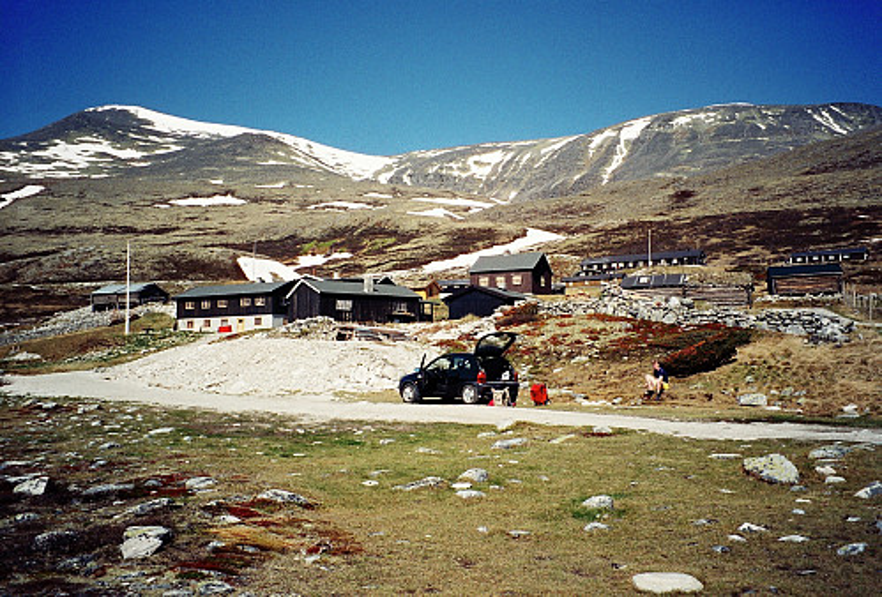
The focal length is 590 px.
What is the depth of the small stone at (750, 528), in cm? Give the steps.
Opposite edges: (736, 530), (768, 530)
Physical span ≈ 40.9 cm
Span in pixels = 768 - 736 = 32 px
Depth = focal length × physical span / span in pixels = 590 × 40.9 / 32 = 754.1 cm
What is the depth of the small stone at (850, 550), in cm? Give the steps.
Opposite edges: (836, 552), (866, 547)
Physical span ≈ 35.0 cm
Span in pixels = √((866 - 836)² + (552 - 547)²) = 30 px
Depth = focal length × physical span / span in pixels = 590 × 35.0 / 30 = 688.3 cm
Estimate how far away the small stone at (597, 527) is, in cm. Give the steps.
Opposite edges: (583, 528), (608, 525)
Physical span ≈ 34.8 cm
Span in pixels = √((608 - 583)² + (528 - 525)²) = 25 px
Depth = focal length × physical span / span in pixels = 590 × 34.8 / 25 = 821.3 cm
